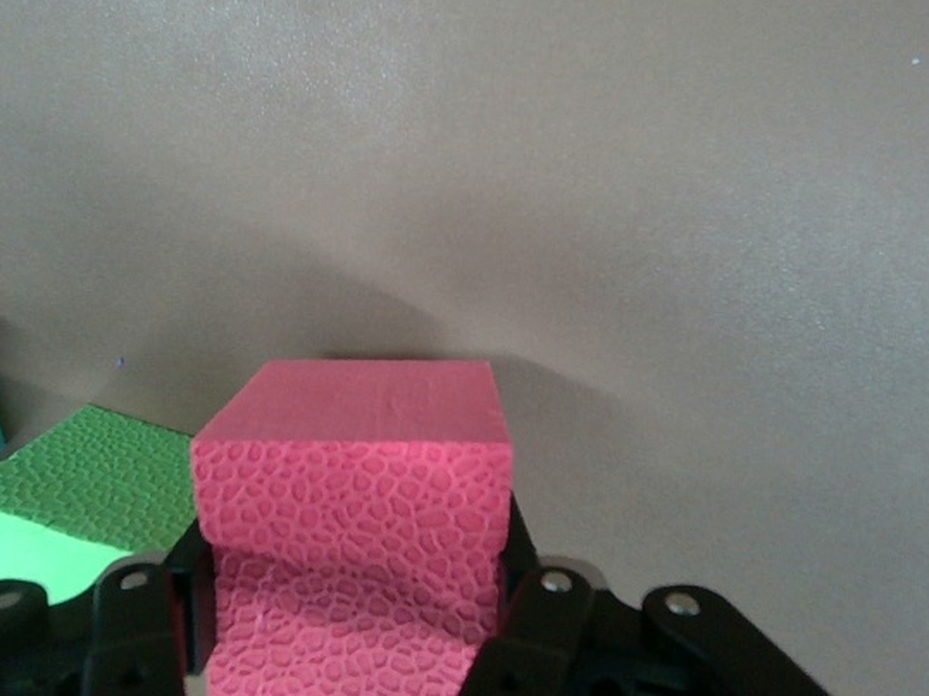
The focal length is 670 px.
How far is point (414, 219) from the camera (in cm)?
19.6
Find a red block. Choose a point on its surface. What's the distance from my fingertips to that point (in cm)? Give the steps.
Where the fingertips would meet: pixel (363, 542), depth ≈ 16.4 cm
Red block: pixel (352, 479), depth ≈ 12.7 cm
Forward = object depth - fingertip depth = 12.7 - 16.4 = -3.7 cm
Right of the fingertips ≈ 0.0 cm
Down from the fingertips ≈ -2.6 cm
Distance = √(forward² + right² + down²) = √((-3.7)² + 0.0² + (-2.6)²) = 4.5 cm
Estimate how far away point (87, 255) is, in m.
0.210
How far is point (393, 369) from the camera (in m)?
0.175
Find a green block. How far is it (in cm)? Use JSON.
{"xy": [95, 493], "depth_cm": 18.2}
